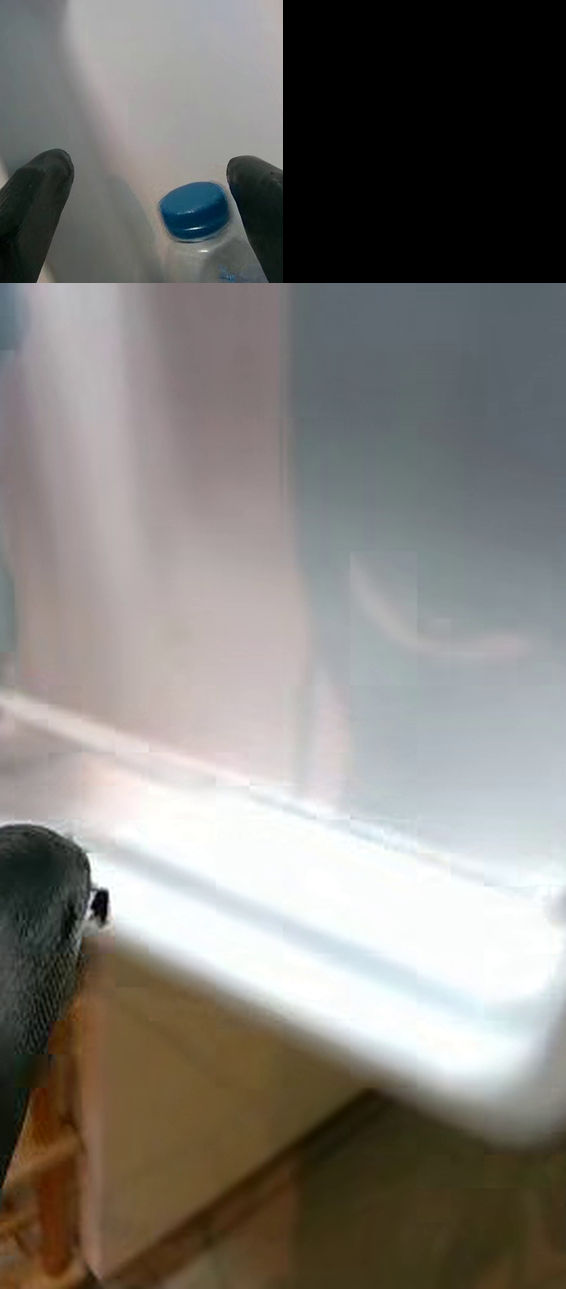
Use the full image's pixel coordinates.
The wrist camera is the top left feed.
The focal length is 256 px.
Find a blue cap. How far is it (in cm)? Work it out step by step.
Position in the image: (195, 210)
Edges: (163, 222), (227, 201)
Size in the image = sqrt((227 - 163)**2 + (222 - 201)**2) = 67 px
Real size ~ 2.6 cm
Depth = focal length * real size / size in the image = 256 * 2.6 / 67 = 9.9 cm
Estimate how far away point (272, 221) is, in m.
0.07
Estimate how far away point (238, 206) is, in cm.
9.2
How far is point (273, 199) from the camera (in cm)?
7.0
